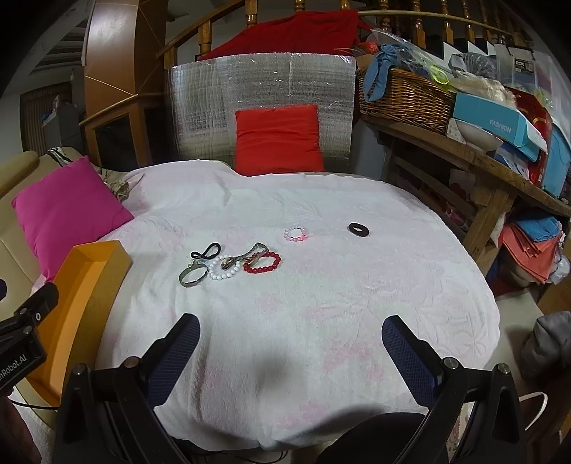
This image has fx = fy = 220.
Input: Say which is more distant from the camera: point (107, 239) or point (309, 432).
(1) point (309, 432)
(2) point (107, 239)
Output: 2
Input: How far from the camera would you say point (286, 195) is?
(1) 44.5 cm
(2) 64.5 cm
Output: 2
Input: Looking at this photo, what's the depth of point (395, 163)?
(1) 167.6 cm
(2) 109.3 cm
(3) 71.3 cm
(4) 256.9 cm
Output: 2
